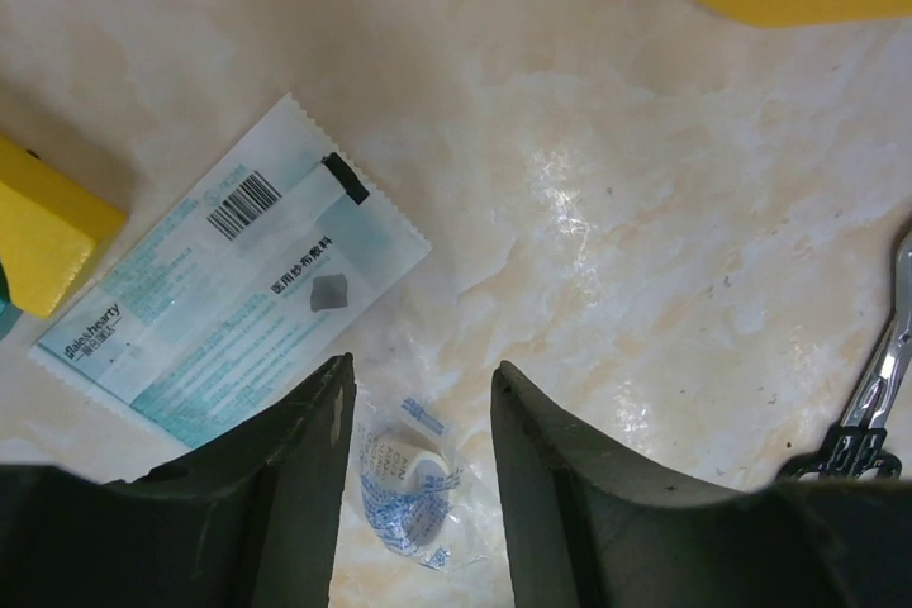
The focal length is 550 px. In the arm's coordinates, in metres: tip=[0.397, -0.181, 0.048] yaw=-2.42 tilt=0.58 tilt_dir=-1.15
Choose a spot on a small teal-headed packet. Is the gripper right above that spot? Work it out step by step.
Small teal-headed packet: pixel (198, 332)
Spot straight below the gripper: (401, 336)
Error right in the image ≈ -0.061 m
Error up in the image ≈ 0.008 m
Image right, in the arm's axes = (cos(yaw), sin(yaw)) = (cos(-2.42), sin(-2.42)) = (-0.751, -0.661)
Image up, in the arm's axes = (-sin(yaw), cos(yaw)) = (0.661, -0.751)
Move = error right × image right + error up × image up = -0.061 × (-0.751, -0.661) + 0.008 × (0.661, -0.751) = (0.051, 0.034) m
Goal = tip + move = (0.397, -0.181) + (0.051, 0.034) = (0.448, -0.147) m
Length of the move = √(0.051² + 0.034²) = 0.061 m
Lined up (within 0.02 m)? 0.061 ≥ 0.02, so no
